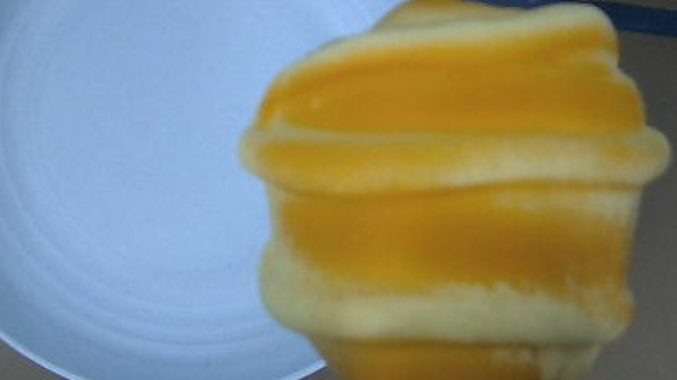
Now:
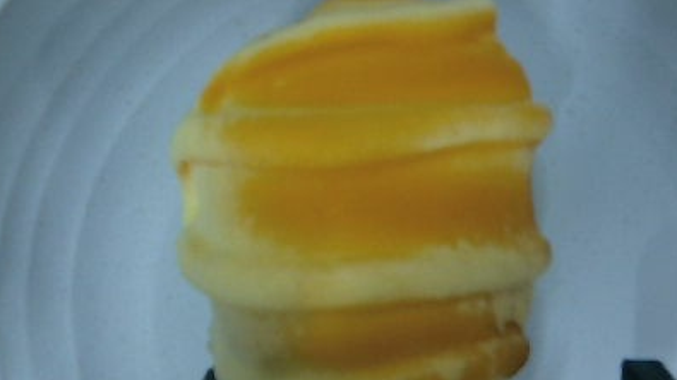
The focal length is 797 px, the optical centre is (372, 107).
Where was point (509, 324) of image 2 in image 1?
moved
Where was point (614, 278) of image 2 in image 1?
hidden
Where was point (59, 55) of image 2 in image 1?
out of view
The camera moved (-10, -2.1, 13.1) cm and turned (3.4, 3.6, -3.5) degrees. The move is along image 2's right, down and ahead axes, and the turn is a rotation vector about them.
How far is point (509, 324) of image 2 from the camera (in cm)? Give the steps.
Match in image 1: it moved, so can't triangulate
Estimated depth ~ 12.1 cm
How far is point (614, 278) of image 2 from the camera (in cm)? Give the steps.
Match in image 1: hidden, so can't triangulate
Estimated depth ~ 17.1 cm
